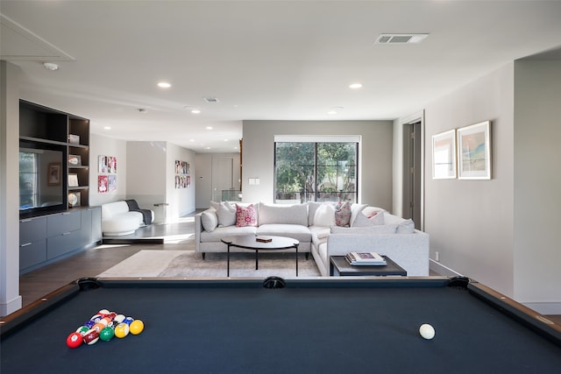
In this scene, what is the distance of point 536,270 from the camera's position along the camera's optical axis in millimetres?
2953

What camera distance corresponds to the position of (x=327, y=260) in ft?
11.0

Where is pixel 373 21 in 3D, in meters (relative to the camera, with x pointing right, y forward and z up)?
(0.65, 2.16, 1.15)

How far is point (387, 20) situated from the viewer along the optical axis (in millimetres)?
2145

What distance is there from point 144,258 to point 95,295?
3.70 m

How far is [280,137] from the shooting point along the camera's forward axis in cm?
613

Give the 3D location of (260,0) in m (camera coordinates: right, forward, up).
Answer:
(-0.12, 1.89, 1.13)

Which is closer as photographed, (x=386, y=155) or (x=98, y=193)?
(x=386, y=155)

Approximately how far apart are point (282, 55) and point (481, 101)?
2268mm

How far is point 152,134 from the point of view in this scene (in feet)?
25.5

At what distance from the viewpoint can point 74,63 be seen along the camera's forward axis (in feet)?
9.77

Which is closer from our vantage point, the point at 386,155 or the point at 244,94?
the point at 244,94

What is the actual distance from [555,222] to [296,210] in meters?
3.58

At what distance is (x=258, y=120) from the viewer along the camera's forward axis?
598 cm

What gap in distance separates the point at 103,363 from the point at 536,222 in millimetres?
3551

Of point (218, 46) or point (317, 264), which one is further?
point (317, 264)

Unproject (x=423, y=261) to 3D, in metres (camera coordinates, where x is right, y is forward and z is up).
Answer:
(1.47, 3.19, -0.76)

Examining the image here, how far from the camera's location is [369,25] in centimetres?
222

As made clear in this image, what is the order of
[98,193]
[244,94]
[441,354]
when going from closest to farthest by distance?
1. [441,354]
2. [244,94]
3. [98,193]

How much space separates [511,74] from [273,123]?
151 inches

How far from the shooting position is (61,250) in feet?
16.2

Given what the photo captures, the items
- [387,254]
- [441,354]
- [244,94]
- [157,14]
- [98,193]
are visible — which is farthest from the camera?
[98,193]

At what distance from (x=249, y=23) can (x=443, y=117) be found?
3.14m
